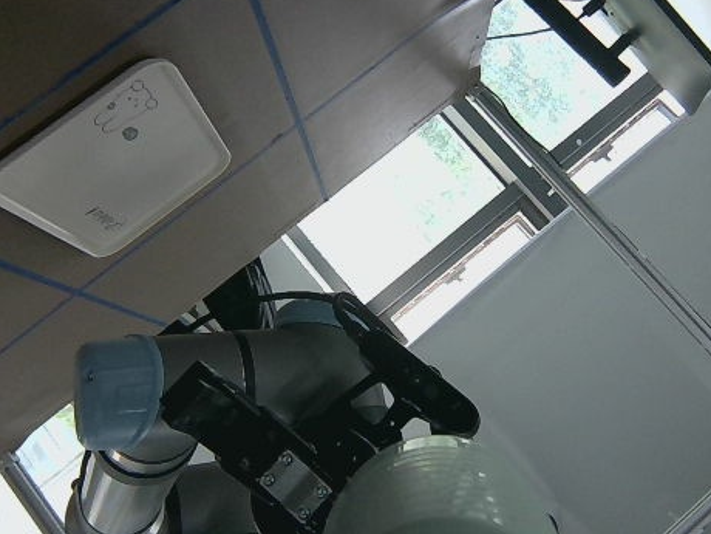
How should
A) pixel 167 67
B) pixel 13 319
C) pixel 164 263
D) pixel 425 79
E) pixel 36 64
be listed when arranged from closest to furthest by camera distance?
pixel 36 64
pixel 167 67
pixel 13 319
pixel 164 263
pixel 425 79

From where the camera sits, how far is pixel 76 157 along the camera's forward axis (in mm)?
768

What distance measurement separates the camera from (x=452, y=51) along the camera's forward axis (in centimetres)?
123.3

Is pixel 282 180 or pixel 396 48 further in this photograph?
pixel 282 180

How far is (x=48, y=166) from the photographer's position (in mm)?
748

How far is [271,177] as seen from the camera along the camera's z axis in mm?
1161

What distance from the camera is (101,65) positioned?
2.233 ft

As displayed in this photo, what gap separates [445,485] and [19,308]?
905 mm

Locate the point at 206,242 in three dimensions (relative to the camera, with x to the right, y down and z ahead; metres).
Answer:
(-0.246, -0.041, 1.203)

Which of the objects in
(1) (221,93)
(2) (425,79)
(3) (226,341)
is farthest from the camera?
(2) (425,79)

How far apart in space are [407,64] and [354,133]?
0.161 metres

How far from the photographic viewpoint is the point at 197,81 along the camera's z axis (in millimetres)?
806

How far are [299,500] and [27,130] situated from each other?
511 millimetres

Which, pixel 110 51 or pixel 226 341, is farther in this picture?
pixel 110 51

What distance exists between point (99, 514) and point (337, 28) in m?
0.624

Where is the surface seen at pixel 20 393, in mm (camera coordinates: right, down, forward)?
(-545, 207, 1203)

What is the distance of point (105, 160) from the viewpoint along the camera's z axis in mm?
808

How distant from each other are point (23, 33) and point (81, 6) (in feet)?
0.165

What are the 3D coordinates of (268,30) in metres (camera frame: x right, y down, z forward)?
(-0.098, -0.266, 0.813)

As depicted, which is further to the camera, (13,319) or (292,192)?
(292,192)

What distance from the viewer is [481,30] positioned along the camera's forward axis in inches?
49.06

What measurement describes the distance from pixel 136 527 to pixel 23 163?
1.189 feet

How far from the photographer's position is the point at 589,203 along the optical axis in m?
1.389
